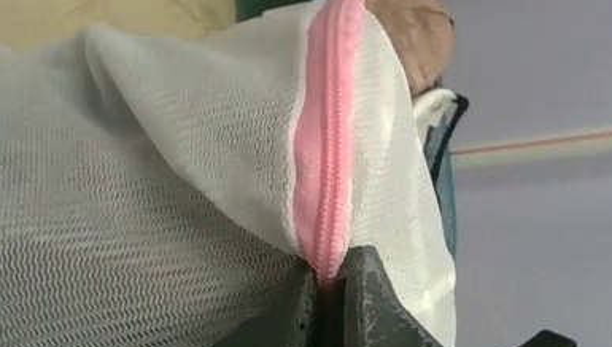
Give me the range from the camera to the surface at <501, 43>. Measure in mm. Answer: Approximately 827 millimetres.
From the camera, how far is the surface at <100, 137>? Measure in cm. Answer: Around 14.9 centimetres.
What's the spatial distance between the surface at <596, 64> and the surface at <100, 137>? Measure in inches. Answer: approx 28.7 inches
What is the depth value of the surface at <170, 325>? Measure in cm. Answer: It's 13.2 centimetres away.
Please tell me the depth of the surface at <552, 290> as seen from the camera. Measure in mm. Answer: 717 millimetres or so.
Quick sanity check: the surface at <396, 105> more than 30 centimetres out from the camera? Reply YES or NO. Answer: NO
